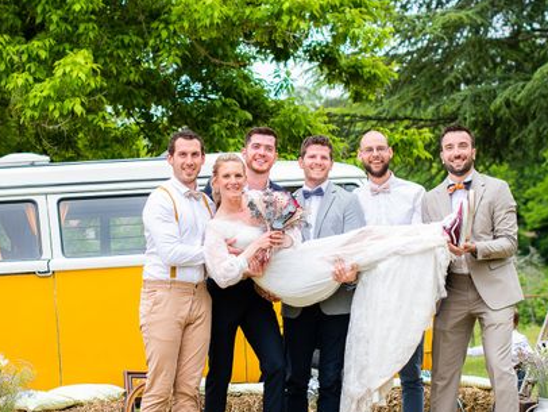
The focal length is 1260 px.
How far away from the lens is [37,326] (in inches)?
384

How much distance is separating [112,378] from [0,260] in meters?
1.29

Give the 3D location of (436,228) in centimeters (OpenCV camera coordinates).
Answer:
(97, 14, 757)

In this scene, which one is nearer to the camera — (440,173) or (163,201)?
(163,201)

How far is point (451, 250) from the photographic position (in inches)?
293

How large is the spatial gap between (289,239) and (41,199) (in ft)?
10.5

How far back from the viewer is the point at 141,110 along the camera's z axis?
14420 millimetres

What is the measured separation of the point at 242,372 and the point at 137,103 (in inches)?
177

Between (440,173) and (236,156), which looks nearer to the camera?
(236,156)

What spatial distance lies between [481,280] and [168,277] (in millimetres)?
1913

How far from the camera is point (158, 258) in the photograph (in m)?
7.10

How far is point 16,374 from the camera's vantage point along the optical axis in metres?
7.80

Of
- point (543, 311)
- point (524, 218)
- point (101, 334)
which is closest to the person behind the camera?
point (101, 334)

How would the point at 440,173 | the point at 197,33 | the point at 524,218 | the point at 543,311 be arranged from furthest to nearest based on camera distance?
the point at 524,218, the point at 543,311, the point at 440,173, the point at 197,33

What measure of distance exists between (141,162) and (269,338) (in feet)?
10.2

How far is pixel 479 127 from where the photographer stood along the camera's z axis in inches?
968

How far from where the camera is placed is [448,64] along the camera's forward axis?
24.9 meters

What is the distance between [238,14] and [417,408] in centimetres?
626

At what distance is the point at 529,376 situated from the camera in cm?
816

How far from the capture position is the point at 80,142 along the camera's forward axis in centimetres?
1480

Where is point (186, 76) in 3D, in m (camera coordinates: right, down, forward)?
(-0.99, -1.48, 14.32)

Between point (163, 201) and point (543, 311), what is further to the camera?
point (543, 311)

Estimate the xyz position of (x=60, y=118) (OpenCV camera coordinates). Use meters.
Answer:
(-2.20, -0.90, 12.88)
